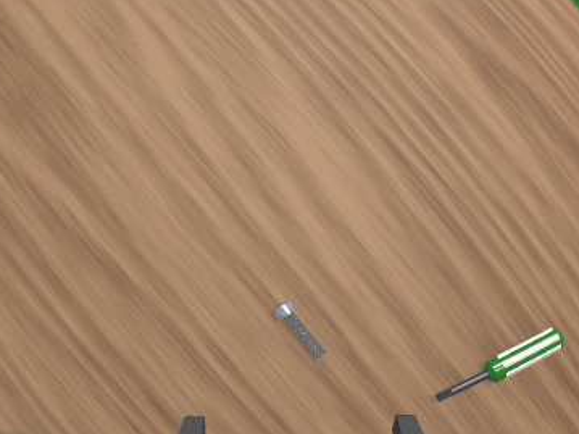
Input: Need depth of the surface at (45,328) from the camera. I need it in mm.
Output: 318 mm.
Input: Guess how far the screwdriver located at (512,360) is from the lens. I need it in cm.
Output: 30.8 cm.
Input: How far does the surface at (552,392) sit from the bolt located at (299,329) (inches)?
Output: 7.3 in.
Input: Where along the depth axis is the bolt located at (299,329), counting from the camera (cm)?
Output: 31.4 cm.
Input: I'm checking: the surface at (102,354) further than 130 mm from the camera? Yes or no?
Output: Yes.
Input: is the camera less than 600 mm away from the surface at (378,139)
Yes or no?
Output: Yes.
